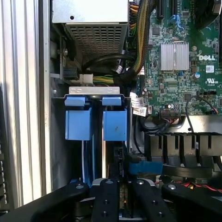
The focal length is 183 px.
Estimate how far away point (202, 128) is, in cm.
30.9
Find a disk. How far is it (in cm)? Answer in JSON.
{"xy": [115, 125], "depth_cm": 15.9}
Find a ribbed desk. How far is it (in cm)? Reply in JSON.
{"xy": [24, 92], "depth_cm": 32.4}
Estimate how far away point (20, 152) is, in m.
0.33
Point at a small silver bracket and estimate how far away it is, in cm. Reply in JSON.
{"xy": [94, 90], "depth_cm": 15.9}
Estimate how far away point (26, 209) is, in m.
0.08
